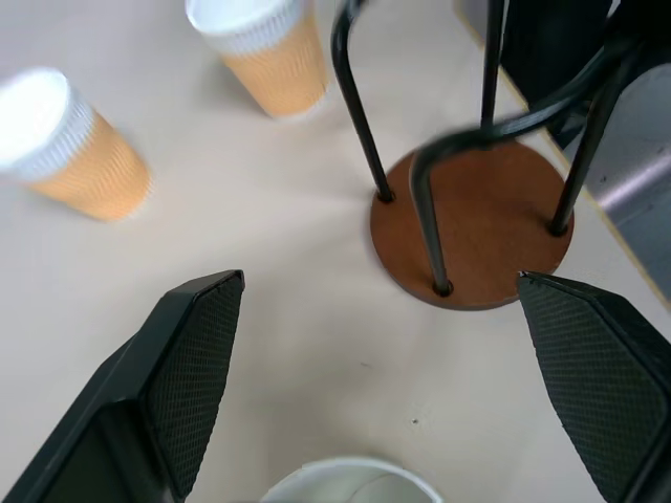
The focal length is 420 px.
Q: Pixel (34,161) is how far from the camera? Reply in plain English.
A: Estimated at 0.236 m.
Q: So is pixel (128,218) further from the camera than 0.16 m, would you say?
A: yes
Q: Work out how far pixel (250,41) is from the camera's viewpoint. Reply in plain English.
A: I'd say 0.230 m.
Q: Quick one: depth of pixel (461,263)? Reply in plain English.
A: Somewhere near 0.214 m.
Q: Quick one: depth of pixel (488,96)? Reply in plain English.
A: 0.199 m, roughly.
